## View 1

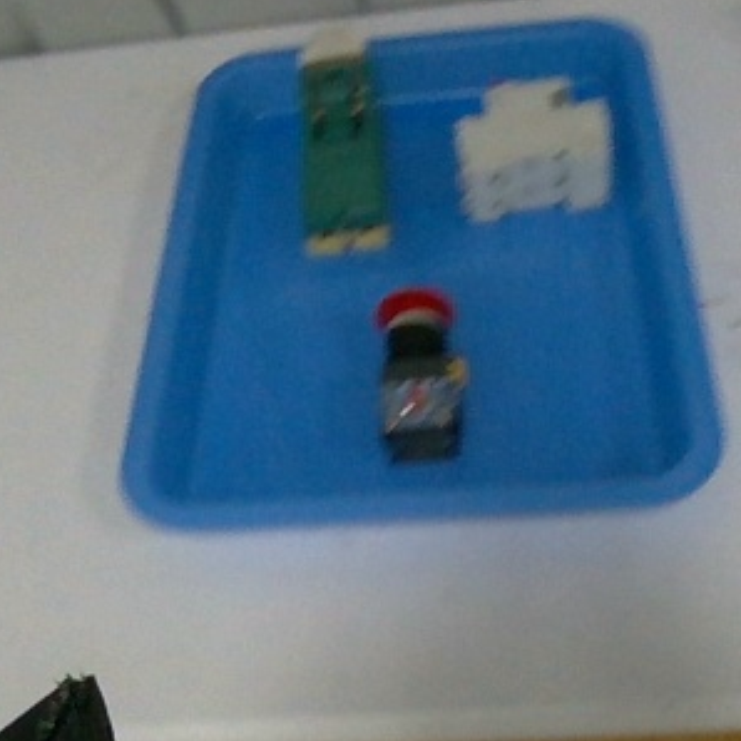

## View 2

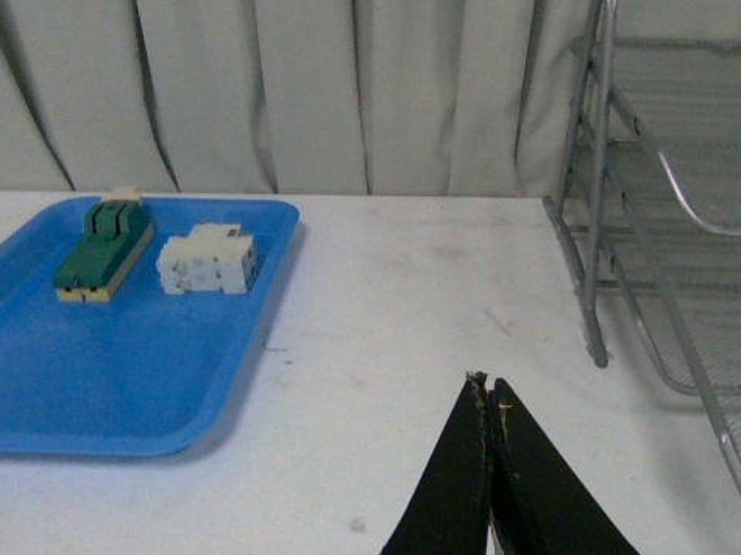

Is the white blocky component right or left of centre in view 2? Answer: Left
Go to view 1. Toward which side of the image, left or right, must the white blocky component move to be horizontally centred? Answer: Left
